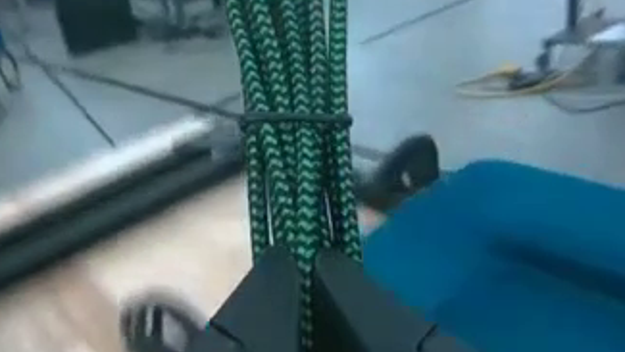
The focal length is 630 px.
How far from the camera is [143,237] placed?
0.493m

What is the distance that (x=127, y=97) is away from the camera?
357.3cm

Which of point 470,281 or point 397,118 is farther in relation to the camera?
point 397,118

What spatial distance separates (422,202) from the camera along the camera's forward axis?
364 millimetres

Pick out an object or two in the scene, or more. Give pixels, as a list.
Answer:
- green cable (285, 43)

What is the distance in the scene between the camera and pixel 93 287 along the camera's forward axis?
0.437 metres

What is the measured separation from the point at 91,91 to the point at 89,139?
83.0cm

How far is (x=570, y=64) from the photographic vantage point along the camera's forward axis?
3.298 metres

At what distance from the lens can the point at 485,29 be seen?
12.678 feet

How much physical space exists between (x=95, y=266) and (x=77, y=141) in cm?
275.5

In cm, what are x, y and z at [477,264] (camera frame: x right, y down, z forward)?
(10.2, 5.5, 40.7)

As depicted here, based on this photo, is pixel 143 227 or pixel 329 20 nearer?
pixel 329 20

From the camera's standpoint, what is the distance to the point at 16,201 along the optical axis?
586 mm

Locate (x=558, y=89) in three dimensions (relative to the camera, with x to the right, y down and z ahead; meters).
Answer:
(1.138, -0.406, 3.051)

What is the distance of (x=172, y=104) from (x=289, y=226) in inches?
131.15

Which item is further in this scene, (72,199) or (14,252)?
(72,199)

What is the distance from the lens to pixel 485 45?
12.082 feet

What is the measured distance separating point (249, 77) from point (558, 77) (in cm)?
330.5
